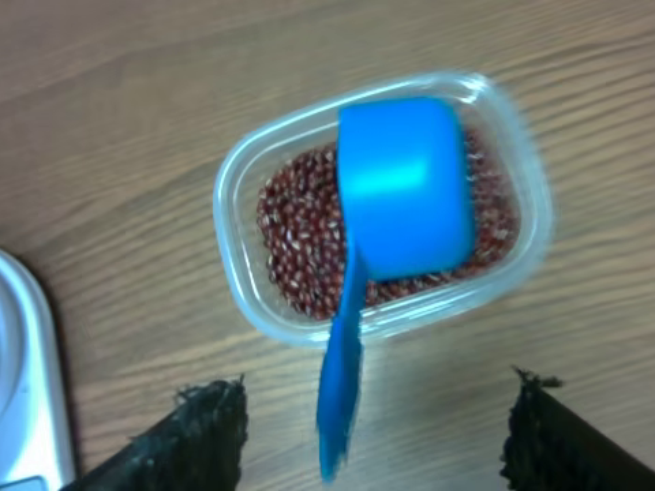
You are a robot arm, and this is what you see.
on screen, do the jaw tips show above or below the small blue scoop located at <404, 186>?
Below
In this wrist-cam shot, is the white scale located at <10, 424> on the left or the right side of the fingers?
Left
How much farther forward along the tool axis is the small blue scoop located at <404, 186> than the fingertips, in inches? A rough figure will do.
4 in
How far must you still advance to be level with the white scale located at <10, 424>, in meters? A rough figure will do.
0.12 m
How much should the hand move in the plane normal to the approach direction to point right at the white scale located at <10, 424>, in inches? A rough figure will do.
Left by 9 in and down by 5 in
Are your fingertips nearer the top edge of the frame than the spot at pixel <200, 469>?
Yes
